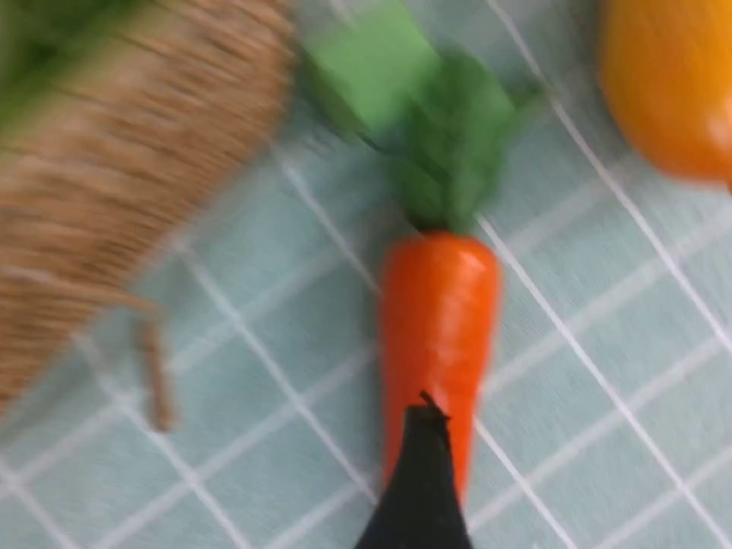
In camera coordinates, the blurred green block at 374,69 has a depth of 212 millimetres.
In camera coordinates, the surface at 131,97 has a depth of 136 millimetres.
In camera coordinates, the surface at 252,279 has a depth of 245 millimetres.
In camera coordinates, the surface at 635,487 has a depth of 257 millimetres.
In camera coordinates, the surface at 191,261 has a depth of 243 millimetres.
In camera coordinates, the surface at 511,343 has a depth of 252 millimetres.
